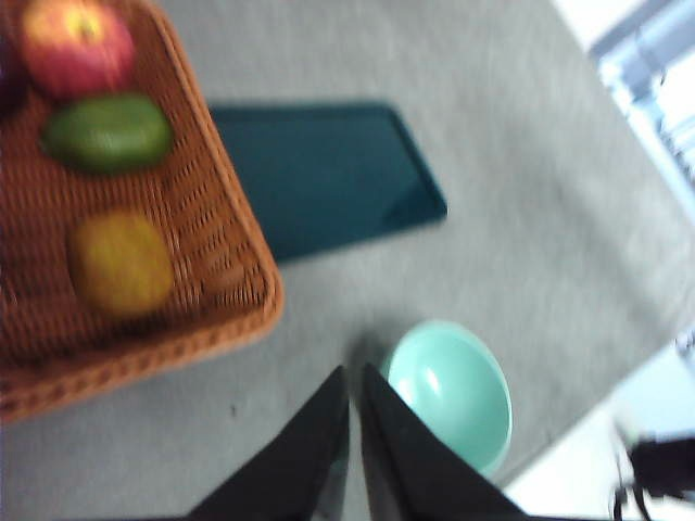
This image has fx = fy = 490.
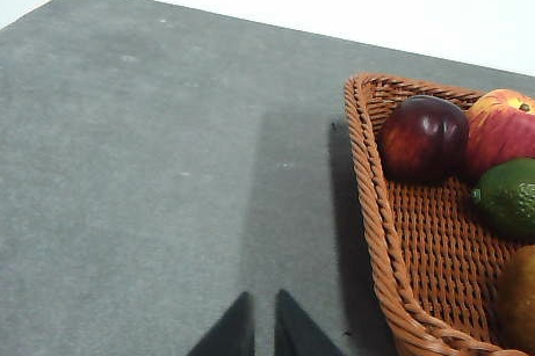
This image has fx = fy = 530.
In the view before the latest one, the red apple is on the left.
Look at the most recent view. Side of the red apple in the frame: right.
